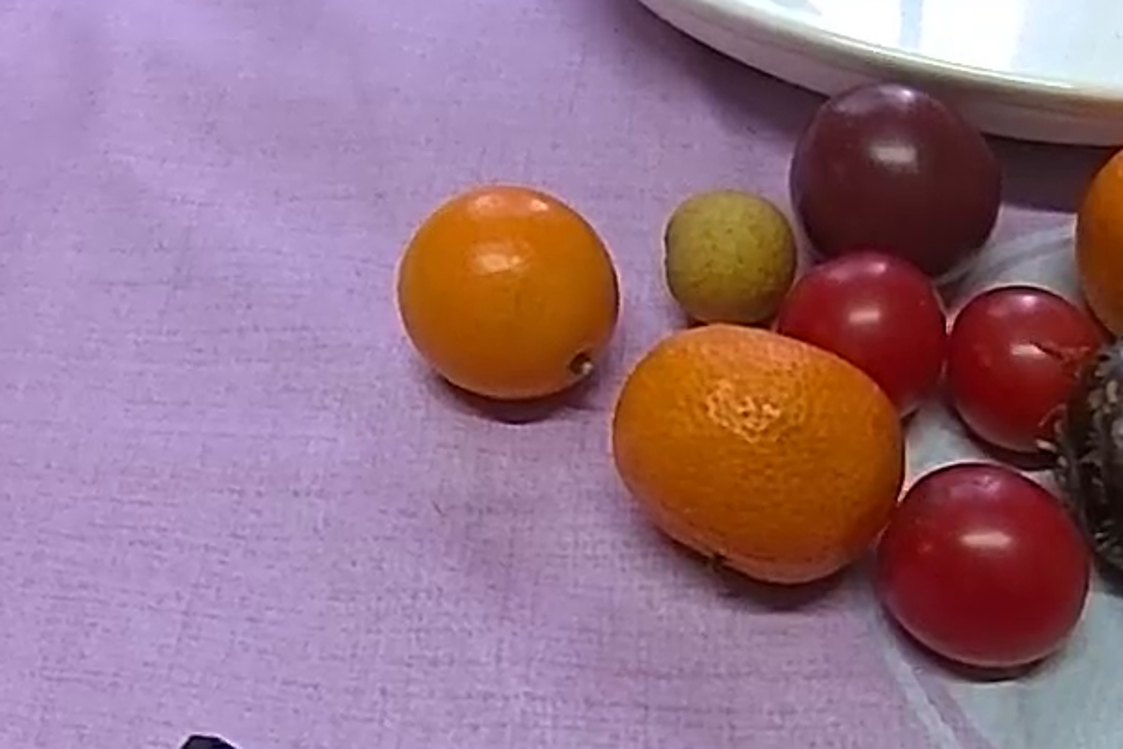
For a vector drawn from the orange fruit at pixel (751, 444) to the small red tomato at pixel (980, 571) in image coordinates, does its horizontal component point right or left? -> right
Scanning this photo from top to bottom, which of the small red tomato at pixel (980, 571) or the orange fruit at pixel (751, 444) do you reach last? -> the small red tomato
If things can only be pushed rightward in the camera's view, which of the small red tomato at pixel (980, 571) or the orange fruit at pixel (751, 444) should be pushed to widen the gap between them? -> the small red tomato
